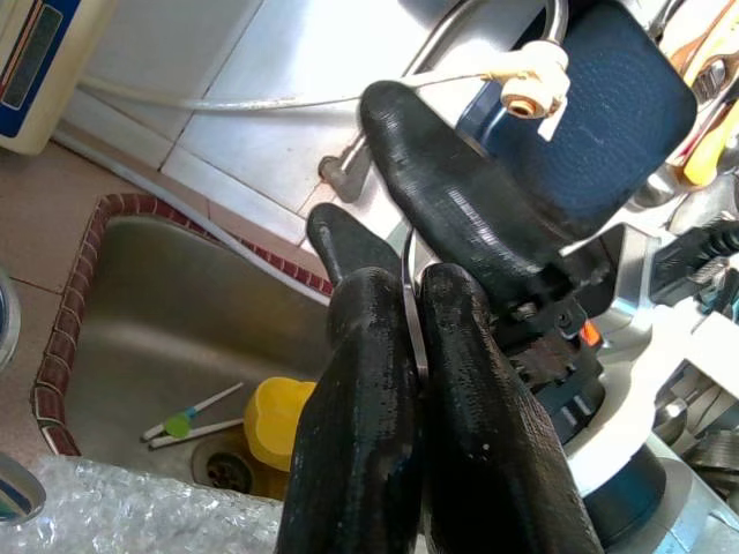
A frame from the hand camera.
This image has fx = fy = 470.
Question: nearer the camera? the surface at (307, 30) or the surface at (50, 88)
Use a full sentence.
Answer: Between the surface at (307, 30) and the surface at (50, 88), the one that comes first in depth is the surface at (50, 88).

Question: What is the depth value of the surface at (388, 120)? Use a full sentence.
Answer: Looking through the camera, the surface at (388, 120) is about 121 millimeters away.

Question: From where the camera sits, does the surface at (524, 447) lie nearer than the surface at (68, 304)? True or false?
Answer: true

